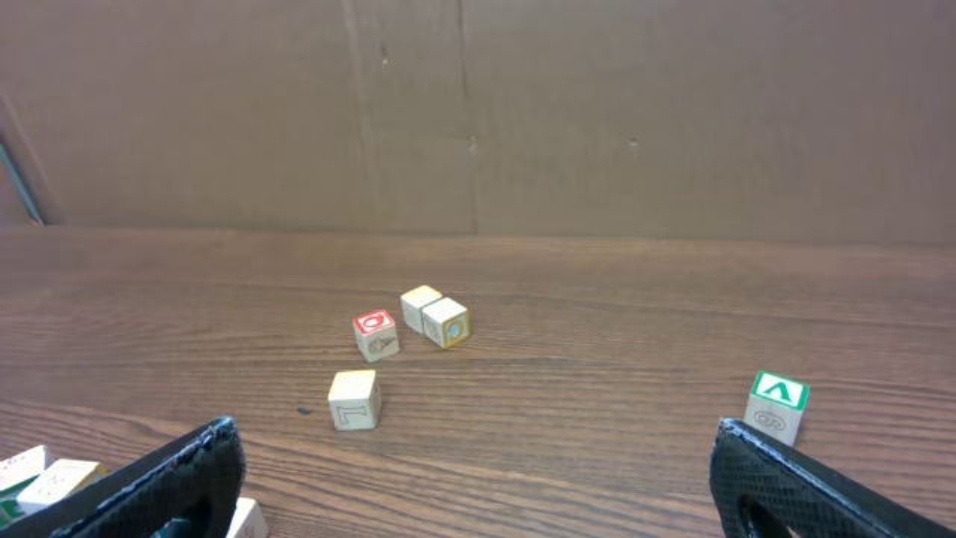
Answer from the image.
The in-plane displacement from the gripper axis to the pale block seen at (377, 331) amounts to 0.084 m to the left and 0.151 m down.
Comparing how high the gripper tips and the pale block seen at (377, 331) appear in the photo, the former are lower.
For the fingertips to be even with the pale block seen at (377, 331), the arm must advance 0.283 m.
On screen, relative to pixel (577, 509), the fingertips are higher.
